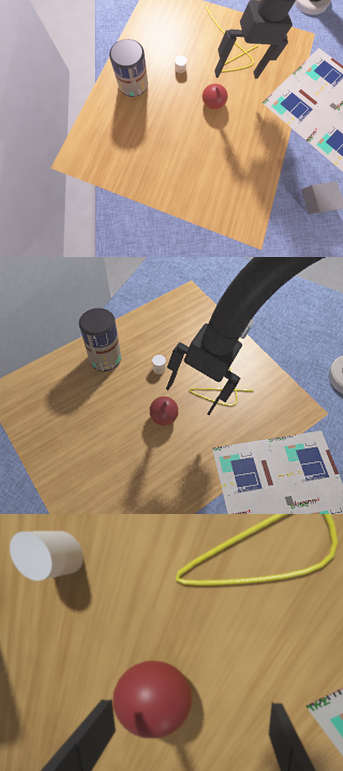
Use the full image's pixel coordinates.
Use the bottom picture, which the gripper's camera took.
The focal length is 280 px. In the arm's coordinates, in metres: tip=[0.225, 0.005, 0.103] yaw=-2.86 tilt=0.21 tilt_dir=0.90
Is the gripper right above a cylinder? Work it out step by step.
Cylinder: pixel (45, 554)
Spot straight below the gripper: (215, 658)
Gap right in the picture ≈ -0.094 m
Gap up in the picture ≈ 0.070 m
Picture right, in the arm's axes = (cos(yaw), sin(yaw)) = (cos(-2.86), sin(-2.86)) = (-0.961, -0.278)
Picture up, in the arm's axes = (-sin(yaw), cos(yaw)) = (0.278, -0.961)
Move = gap right × picture right + gap up × picture up = -0.094 × (-0.961, -0.278) + 0.070 × (0.278, -0.961) = (0.110, -0.041) m
Goal = tip + move = (0.225, 0.005) + (0.110, -0.041) = (0.335, -0.036) m
Length of the move = √(0.110² + (-0.041)²) = 0.117 m
Lined up (within 0.02 m)? 0.117 ≥ 0.02, so no
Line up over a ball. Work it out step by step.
Ball: pixel (152, 699)
Spot straight below the gripper: (215, 658)
Gap right in the picture ≈ -0.031 m
Gap up in the picture ≈ -0.009 m
Picture right, in the arm's axes = (cos(yaw), sin(yaw)) = (cos(-2.86), sin(-2.86)) = (-0.961, -0.278)
Picture up, in the arm's axes = (-sin(yaw), cos(yaw)) = (0.278, -0.961)
Move = gap right × picture right + gap up × picture up = -0.031 × (-0.961, -0.278) + (-0.009) × (0.278, -0.961) = (0.027, 0.017) m
Goal = tip + move = (0.225, 0.005) + (0.027, 0.017) = (0.252, 0.022) m
Length of the move = √(0.027² + 0.017²) = 0.032 m
Already lined up (within 0.02 m)? 0.032 ≥ 0.02, so no
